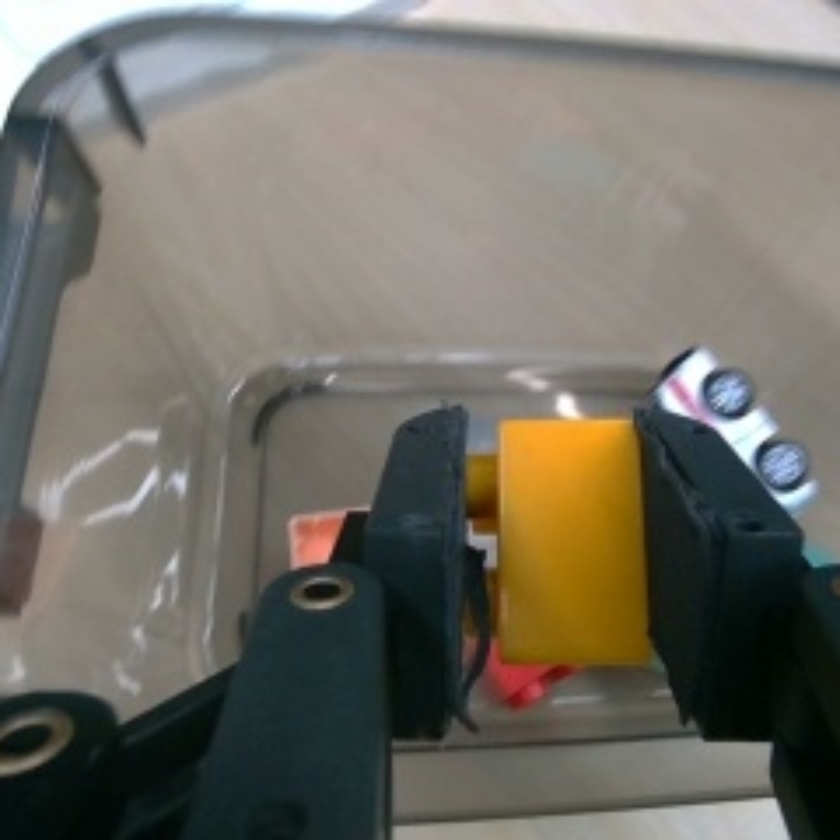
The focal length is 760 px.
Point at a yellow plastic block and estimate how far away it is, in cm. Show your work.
Position in the image: (572, 554)
Edges: (574, 421), (574, 663)
Apparent size = 663 − 421 = 242 px
Real size ≈ 2.9 cm
Distance = focal length × real size ÷ apparent size = 760 × 2.9 ÷ 242 = 9.1 cm
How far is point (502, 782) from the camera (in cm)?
11.3
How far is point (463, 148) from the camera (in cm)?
21.1
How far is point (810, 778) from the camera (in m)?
0.067
